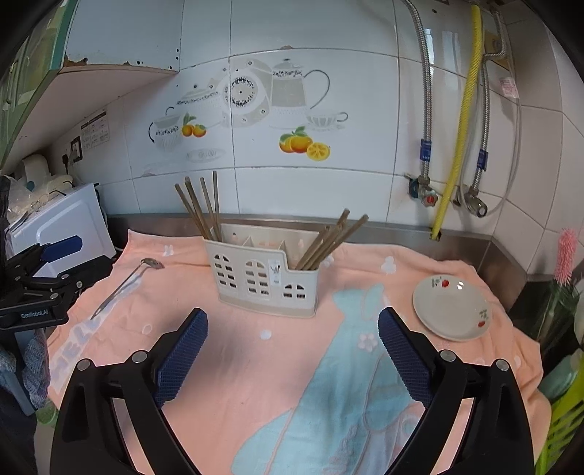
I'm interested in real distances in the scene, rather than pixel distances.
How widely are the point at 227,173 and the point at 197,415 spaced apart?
1.493 ft

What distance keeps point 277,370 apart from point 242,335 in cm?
9.1

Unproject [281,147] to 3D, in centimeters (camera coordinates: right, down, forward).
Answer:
(-1.8, -19.8, 41.1)

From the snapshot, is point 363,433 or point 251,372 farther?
point 251,372

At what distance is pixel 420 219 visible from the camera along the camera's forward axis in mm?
438

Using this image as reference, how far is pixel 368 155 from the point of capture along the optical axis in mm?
391

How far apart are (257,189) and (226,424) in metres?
0.435

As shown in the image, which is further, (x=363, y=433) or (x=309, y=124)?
(x=309, y=124)

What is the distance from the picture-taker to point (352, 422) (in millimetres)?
224

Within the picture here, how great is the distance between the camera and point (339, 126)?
37.2 centimetres

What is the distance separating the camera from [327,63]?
305 millimetres

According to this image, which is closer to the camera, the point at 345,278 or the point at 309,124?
the point at 309,124

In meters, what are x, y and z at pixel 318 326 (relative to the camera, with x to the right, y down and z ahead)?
(0.047, 0.135, 0.375)

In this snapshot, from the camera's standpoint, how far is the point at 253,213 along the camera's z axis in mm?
499

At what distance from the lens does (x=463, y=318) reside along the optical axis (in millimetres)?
332

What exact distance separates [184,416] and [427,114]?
0.615 m

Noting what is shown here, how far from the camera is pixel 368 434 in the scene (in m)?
0.204
